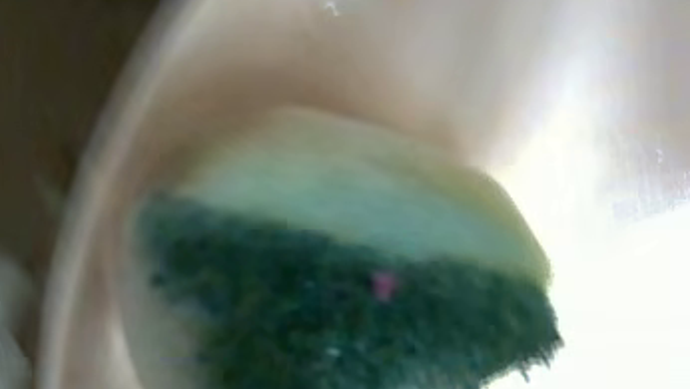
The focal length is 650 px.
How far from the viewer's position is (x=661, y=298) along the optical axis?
10.2 cm

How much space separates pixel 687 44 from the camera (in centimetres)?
8.9

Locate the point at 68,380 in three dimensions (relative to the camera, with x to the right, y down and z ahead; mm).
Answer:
(-40, 27, 89)

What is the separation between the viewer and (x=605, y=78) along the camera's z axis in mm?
89

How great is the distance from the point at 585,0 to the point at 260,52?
0.136 feet

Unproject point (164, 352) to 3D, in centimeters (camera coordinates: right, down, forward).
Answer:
(-2.2, 1.9, 7.6)

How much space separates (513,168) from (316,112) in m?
0.03

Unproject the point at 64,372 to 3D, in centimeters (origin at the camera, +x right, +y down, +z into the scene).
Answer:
(-4.0, 2.5, 8.9)

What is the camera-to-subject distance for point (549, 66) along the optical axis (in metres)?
0.09

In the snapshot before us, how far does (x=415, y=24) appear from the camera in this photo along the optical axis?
0.08 meters

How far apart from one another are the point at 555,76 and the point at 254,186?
4.2 cm

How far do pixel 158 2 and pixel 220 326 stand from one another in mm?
39

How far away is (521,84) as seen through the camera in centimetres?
8.7

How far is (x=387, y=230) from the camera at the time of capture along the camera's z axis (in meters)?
0.08

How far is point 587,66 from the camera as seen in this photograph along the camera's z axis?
8.8 cm

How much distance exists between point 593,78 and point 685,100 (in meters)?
0.01

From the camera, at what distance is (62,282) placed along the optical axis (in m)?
0.09

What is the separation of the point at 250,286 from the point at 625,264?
57 millimetres
